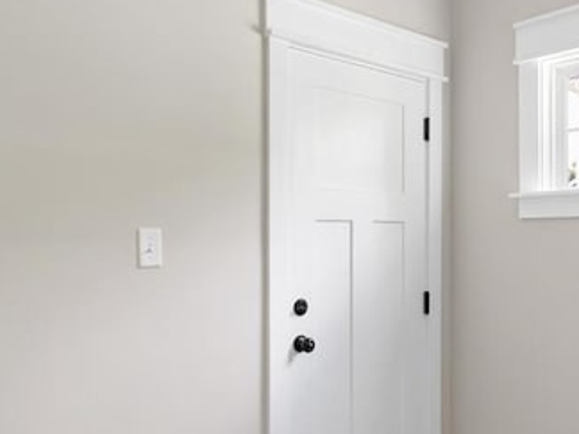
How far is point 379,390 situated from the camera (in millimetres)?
2473

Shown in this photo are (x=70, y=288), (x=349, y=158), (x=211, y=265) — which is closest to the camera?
(x=70, y=288)

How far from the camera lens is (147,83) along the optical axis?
185 centimetres

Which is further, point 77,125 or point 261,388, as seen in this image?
point 261,388

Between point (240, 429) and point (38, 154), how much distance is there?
3.60 feet

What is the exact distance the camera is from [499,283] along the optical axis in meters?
2.59

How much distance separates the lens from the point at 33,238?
63.5 inches

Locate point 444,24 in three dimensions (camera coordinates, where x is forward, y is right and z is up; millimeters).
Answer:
(2818, 714, 880)

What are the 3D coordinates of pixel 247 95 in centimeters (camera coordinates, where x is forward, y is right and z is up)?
(208, -14, 41)

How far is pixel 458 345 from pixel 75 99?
6.44 ft

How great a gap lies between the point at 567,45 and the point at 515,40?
240 mm

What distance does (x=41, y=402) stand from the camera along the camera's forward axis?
63.0 inches

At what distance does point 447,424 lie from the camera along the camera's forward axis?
2.72 m

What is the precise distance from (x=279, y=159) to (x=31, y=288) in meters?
0.94

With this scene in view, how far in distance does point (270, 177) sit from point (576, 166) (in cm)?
130

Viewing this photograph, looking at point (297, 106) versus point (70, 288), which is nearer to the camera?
point (70, 288)

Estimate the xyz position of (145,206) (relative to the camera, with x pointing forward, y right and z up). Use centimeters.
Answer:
(182, -44, 3)

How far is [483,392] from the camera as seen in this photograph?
2.62 metres

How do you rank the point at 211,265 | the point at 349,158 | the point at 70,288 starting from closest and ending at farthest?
1. the point at 70,288
2. the point at 211,265
3. the point at 349,158

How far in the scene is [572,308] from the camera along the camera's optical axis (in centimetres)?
233

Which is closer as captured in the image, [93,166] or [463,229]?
[93,166]

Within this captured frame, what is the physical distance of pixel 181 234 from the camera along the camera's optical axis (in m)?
1.90

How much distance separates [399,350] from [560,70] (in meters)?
1.36
